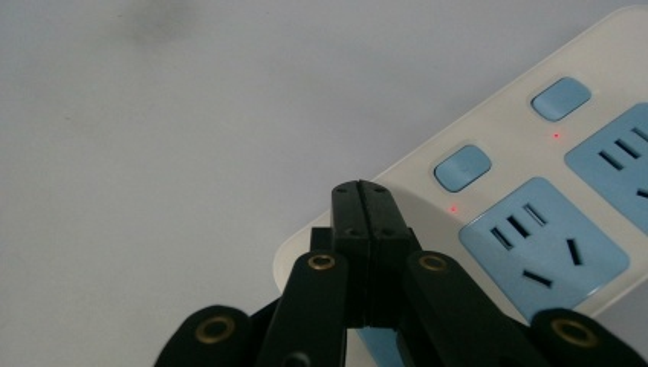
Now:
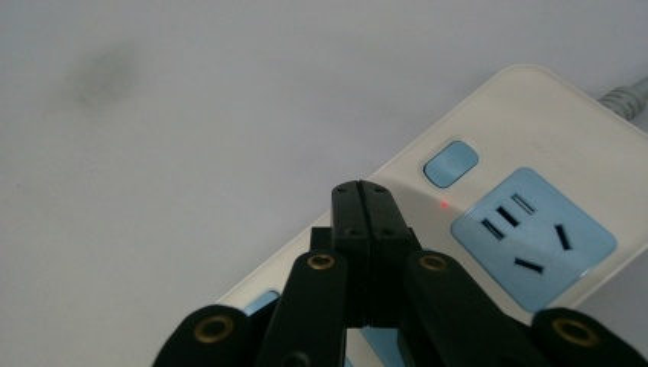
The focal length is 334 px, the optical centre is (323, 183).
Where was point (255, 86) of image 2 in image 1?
[327, 31]
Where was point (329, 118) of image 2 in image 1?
[408, 64]
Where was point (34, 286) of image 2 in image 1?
[87, 217]
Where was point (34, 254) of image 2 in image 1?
[86, 186]
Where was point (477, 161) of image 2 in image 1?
[590, 97]
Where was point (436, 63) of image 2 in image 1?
[521, 16]
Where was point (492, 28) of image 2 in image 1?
out of view
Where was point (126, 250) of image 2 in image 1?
[187, 184]
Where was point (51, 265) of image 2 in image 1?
[105, 197]
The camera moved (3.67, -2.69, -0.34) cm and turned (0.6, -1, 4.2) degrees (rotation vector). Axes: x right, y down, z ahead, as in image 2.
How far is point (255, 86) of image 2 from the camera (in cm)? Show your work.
Same point in image 1: (327, 31)
Lens distortion: small
Without the rotation = (327, 31) rotated by (-0.6, 1, -4.2) degrees = (322, 35)
Parallax in x = 322 - 255 = 67 px
Pixels from centre = 322 - 323 = -1 px
Depth = (focal length * move right - pixels from centre * move ahead) / parallax = (334 * 3.67 - (-1) * (-0.34)) / 67 = (1225.78 - 0.34) / 67 = 1225.44 / 67 = 18.3 cm
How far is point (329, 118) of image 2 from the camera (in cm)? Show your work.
Same point in image 1: (408, 64)
Lens distortion: small
Without the rotation = (408, 64) rotated by (-0.6, 1, -4.2) degrees = (405, 61)
Parallax in x = 405 - 329 = 76 px
Pixels from centre = 405 - 323 = 82 px
Depth = (focal length * move right - pixels from centre * move ahead) / parallax = (334 * 3.67 - 82 * (-0.34)) / 76 = (1225.78 - (-27.88)) / 76 = 1253.66 / 76 = 16.5 cm
